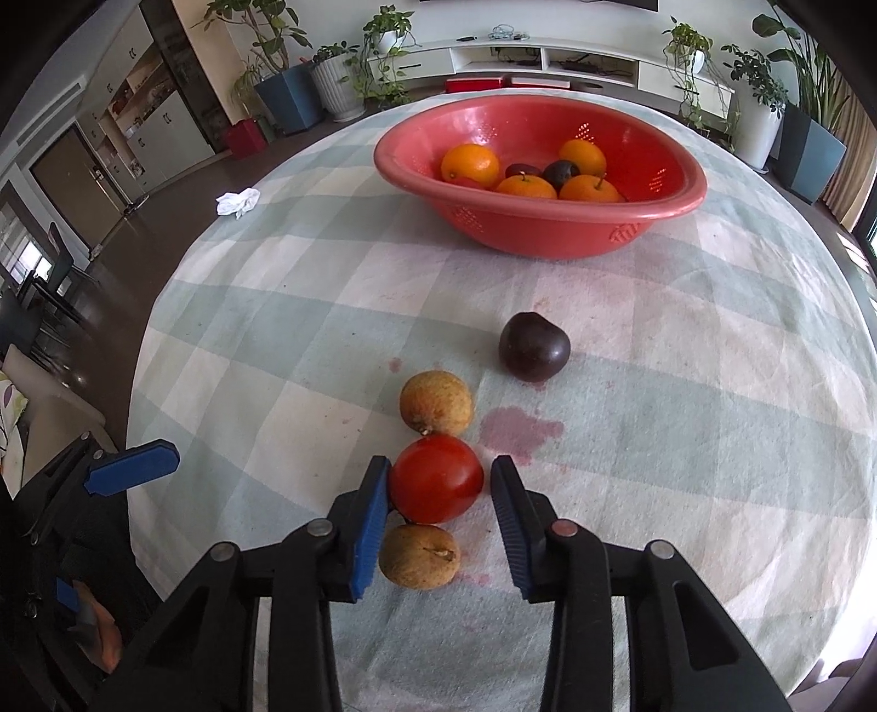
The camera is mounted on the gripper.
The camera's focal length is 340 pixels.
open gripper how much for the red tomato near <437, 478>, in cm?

3.4 cm

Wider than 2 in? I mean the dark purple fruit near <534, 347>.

No

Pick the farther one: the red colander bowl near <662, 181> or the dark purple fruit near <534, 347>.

The red colander bowl

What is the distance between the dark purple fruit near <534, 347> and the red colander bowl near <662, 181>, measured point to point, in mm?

154 mm

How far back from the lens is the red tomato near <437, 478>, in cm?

10.7 cm

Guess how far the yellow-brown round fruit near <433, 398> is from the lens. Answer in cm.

12.2 cm

